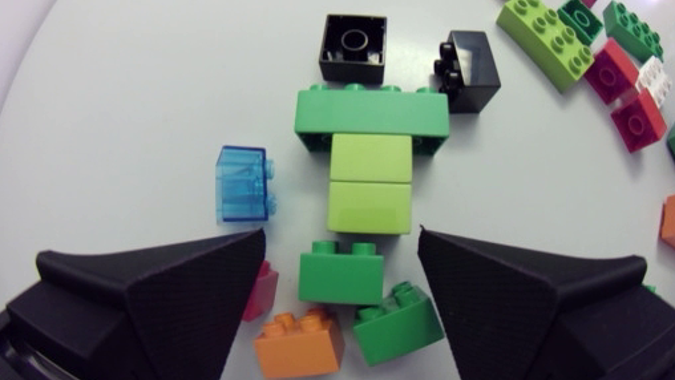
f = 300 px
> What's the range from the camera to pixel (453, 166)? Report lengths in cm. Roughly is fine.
14 centimetres
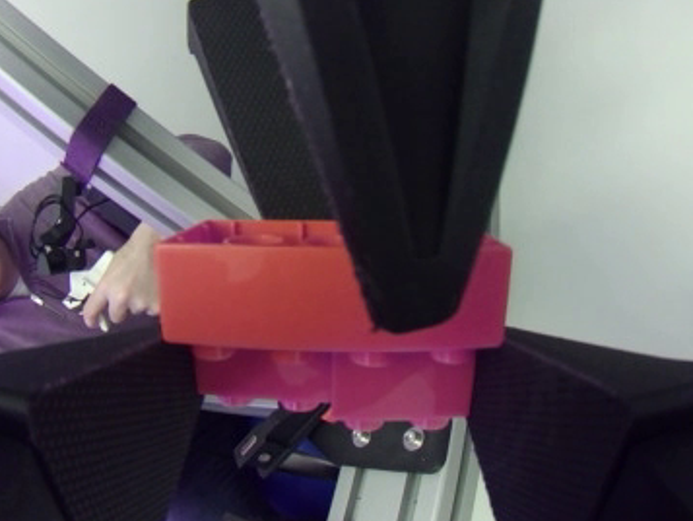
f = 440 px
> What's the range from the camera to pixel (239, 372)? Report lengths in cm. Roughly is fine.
10 centimetres
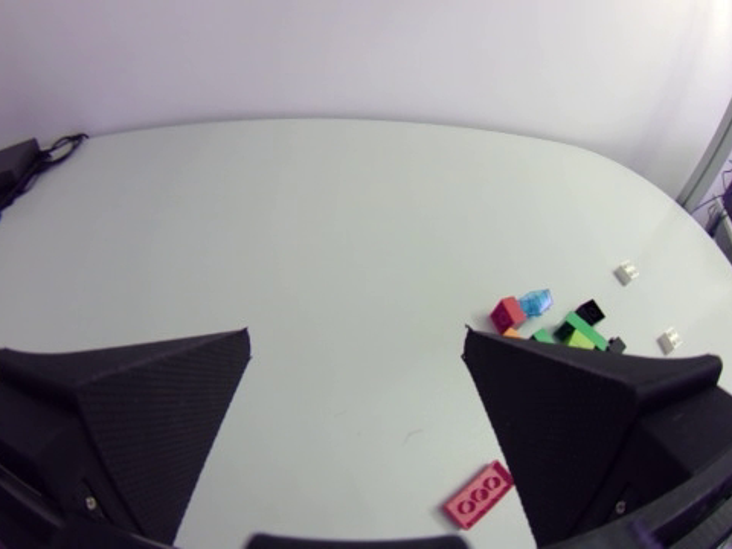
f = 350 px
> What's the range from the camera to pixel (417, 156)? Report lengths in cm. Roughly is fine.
56 centimetres
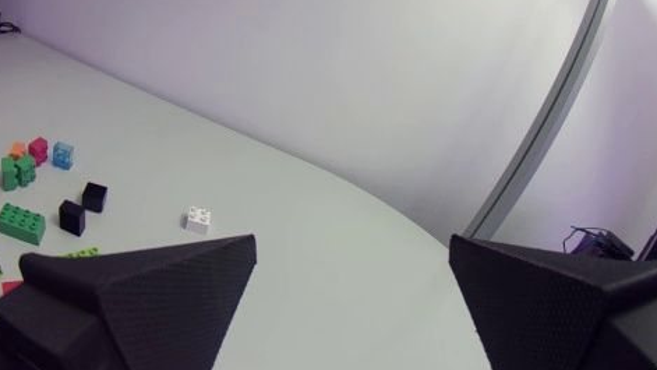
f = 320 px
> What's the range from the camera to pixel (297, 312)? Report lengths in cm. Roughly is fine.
38 centimetres
